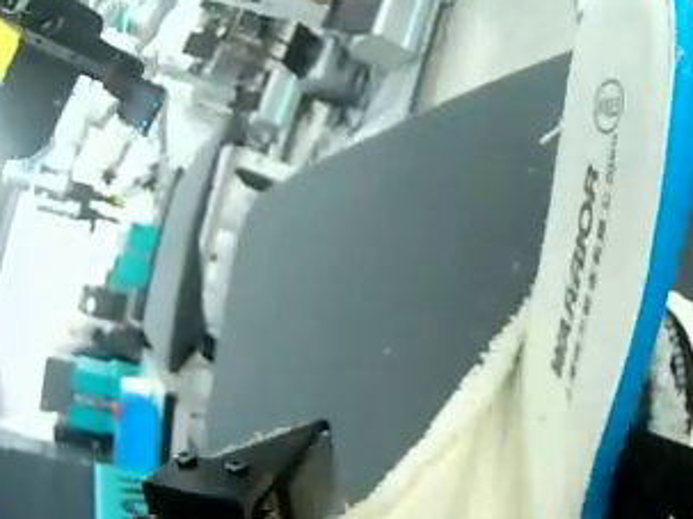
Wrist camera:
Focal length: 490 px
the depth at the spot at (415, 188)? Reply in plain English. About 0.305 m.
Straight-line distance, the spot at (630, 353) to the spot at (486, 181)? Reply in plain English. That's roughly 0.191 m.
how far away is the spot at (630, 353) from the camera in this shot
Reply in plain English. Depth: 0.066 m.
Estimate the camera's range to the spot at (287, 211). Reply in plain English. 0.531 m from the camera.
